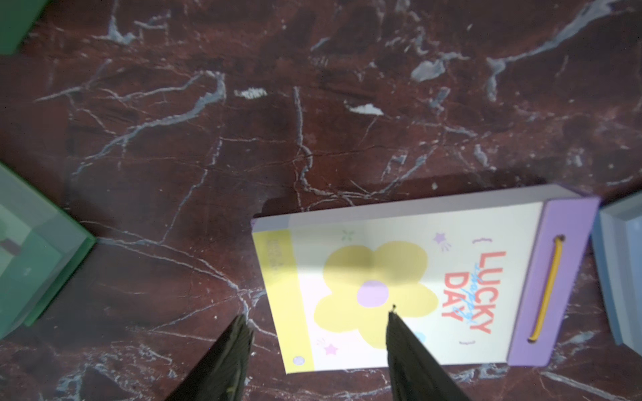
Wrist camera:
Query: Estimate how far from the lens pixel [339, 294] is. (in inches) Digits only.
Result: 4.4
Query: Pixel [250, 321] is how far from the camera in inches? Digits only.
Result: 5.6
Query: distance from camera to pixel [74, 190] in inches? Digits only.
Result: 4.6
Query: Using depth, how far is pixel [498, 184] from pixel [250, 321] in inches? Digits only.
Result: 6.1
